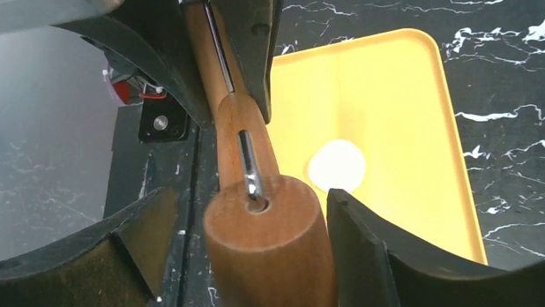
Give the along-axis distance from the fingertip plane to the yellow tray at (359, 89).
(A) 240 millimeters (B) 110 millimeters (C) 50 millimeters (D) 23 millimeters
-> A
To grab the yellow tray at (359, 89), do I steer left or right?
(A) right (B) left
-> A
How far must the arm move sideways so the gripper is aligned with the rolling pin at (265, 229)? (in mm)
-> 7 millimeters right
